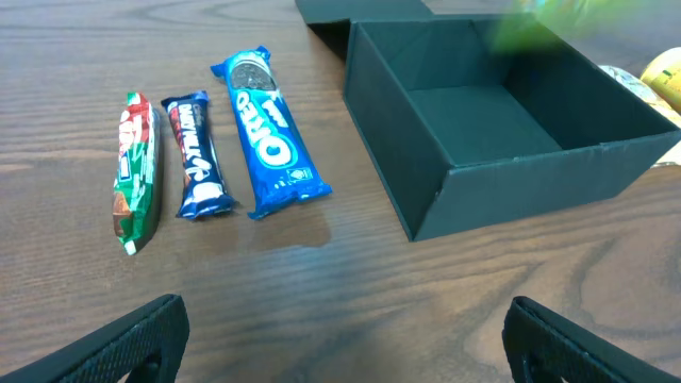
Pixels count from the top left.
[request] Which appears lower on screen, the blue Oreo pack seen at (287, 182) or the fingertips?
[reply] the fingertips
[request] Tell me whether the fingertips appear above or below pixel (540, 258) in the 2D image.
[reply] below
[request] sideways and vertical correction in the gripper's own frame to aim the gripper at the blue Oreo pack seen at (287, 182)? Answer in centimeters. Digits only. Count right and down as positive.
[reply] [-3.7, 2.6]
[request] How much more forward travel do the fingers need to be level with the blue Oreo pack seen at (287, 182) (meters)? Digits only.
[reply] 0.145
